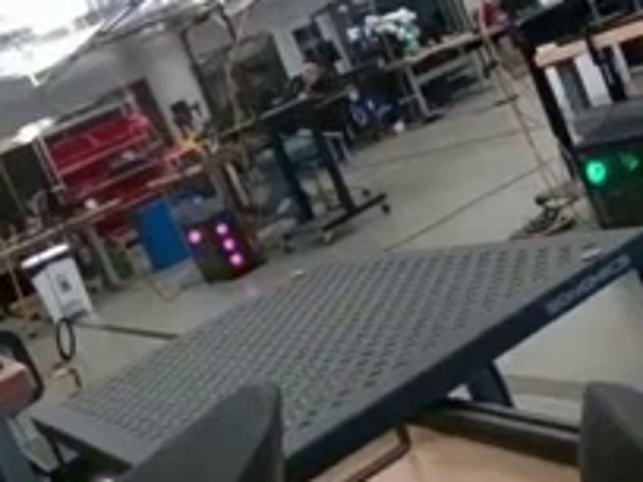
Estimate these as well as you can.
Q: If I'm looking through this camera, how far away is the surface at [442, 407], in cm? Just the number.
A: 76.0
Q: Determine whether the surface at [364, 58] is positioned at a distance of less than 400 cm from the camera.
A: no
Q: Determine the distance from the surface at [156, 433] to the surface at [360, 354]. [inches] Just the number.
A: 4.0
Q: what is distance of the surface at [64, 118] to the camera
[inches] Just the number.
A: 192.4
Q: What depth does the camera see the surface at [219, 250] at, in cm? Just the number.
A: 473.8
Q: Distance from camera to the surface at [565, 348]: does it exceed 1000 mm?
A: yes
